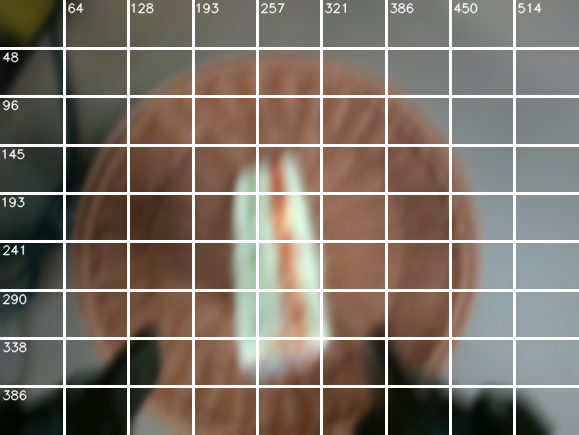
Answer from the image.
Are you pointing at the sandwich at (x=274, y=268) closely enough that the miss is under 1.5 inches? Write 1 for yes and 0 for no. 1
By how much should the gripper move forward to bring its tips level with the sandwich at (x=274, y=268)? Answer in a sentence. Along the gripper's pointing direction, the sandwich at (x=274, y=268) lies ahead of the fingertips by 1.7 inches.
